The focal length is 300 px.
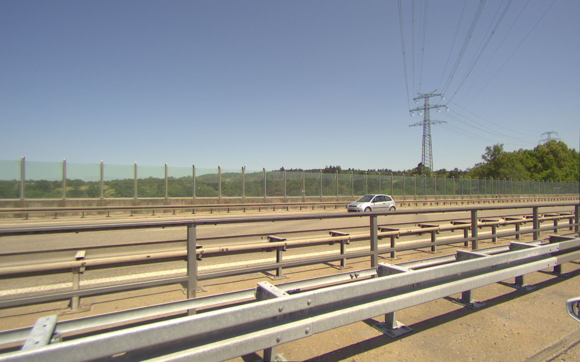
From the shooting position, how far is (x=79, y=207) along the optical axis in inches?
715

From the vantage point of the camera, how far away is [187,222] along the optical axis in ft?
47.9

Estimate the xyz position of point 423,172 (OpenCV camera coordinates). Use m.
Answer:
(16.43, -1.27, 37.36)

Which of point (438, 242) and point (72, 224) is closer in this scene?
point (438, 242)

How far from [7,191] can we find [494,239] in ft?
79.2

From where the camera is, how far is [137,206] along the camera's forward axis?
1976 centimetres

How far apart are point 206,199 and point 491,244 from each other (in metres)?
19.7

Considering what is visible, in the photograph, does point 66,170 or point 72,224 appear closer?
point 72,224

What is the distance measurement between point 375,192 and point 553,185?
48450mm

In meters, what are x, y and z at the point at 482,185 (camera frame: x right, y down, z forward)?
(28.36, 0.29, 44.29)

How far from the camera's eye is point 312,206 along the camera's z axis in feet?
89.7

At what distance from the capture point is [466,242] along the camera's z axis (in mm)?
7490

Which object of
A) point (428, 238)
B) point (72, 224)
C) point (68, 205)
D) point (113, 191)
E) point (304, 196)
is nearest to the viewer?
point (428, 238)

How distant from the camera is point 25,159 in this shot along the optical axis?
17.8 metres

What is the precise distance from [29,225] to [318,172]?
2152 cm

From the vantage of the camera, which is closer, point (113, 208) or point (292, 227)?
point (292, 227)

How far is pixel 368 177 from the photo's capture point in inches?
1272

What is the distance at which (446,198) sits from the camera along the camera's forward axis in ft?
123

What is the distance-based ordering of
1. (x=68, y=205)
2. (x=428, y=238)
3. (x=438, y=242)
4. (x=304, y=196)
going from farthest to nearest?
1. (x=304, y=196)
2. (x=68, y=205)
3. (x=428, y=238)
4. (x=438, y=242)

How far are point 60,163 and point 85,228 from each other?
9.79 m

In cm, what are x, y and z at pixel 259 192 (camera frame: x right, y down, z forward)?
(-283, 77, 2571)

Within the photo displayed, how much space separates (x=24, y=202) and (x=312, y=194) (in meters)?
20.8

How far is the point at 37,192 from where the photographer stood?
1823 cm
